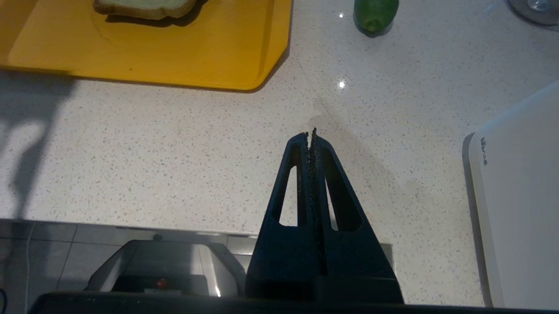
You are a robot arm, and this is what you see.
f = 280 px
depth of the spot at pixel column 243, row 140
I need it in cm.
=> 35.8 cm
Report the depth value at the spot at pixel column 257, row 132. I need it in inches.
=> 14.3 in
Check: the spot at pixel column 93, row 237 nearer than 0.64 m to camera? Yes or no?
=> no
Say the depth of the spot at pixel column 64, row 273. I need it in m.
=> 1.030 m
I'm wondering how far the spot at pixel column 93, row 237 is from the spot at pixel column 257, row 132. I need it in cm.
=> 106.0 cm
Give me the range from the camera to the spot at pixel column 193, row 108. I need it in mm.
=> 373 mm
